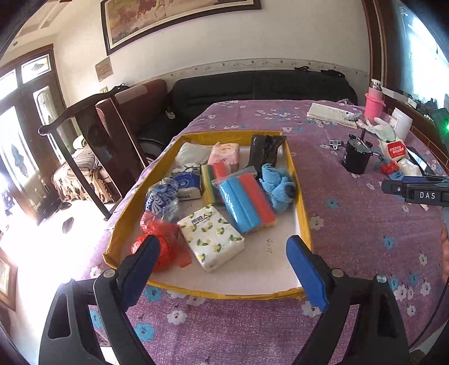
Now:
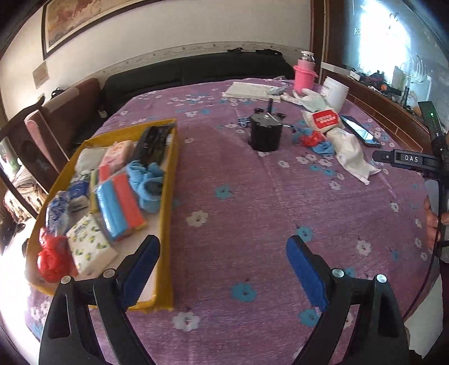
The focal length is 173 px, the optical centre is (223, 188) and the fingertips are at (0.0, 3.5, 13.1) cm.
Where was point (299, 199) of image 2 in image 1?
[384, 215]
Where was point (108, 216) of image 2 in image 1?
[238, 211]
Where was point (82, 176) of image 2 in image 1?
[188, 168]
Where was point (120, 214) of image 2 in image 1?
[253, 210]
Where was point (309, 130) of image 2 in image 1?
[387, 159]
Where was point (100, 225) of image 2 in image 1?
[227, 218]
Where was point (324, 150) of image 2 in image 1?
[397, 178]
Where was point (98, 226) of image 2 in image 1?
[226, 219]
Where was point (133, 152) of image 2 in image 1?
[249, 155]
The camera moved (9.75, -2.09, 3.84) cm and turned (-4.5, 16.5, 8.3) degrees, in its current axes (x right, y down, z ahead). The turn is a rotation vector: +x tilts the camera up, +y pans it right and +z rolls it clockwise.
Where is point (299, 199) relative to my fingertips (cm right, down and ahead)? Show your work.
Match in image 1: (384, 215)
Lens distortion: too large to triangulate
Depth by eye ≈ 21.7 cm
Right of the camera ≈ 10.2 cm
Down from the camera ≈ 1.4 cm
Offset = (right, down, depth) - fingertips = (10.2, 1.4, 21.7) - (0.0, 3.5, 13.1) = (10.2, -2.1, 8.6) cm
Between the fingers? no
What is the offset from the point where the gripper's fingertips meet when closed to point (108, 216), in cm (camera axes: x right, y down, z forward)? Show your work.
Match in image 1: (238, 211)
Lens distortion: too large to triangulate
Depth by eye ≈ 17.1 cm
Right of the camera ≈ -13.8 cm
Down from the camera ≈ 3.4 cm
Offset = (right, down, depth) - fingertips = (-13.8, 3.4, 17.1) - (0.0, 3.5, 13.1) = (-13.8, -0.1, 4.0) cm
Between the fingers? no
